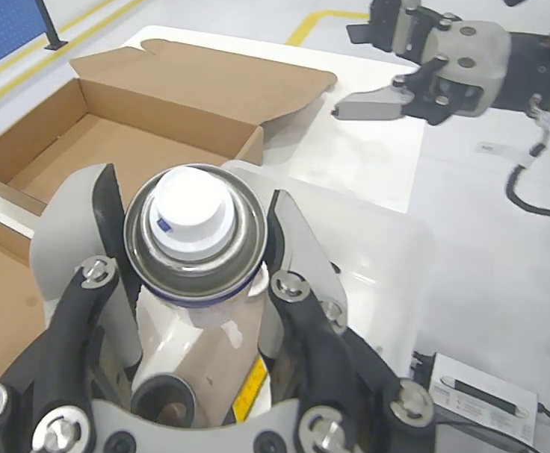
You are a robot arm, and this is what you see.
Quick one: how much further out is the surface at (323, 16) than the surface at (510, 227)? A rough figure will do. Say it as you would aloud.
Answer: three feet
Distance from the surface at (430, 152) to the surface at (190, 280)? A rough figure will do. Say it as you would aloud.
Answer: five feet
Please report how much more distance separates the camera from the surface at (430, 152) than from the surface at (190, 280). A rough figure will do. Say it as you would aloud.
Answer: five feet
Which is closer: the surface at (85, 44), the surface at (401, 242)?
Answer: the surface at (401, 242)
Estimate the distance that separates the surface at (323, 16) and the surface at (510, 227). A rough figure will do. Say it as you would aloud.
Answer: six feet
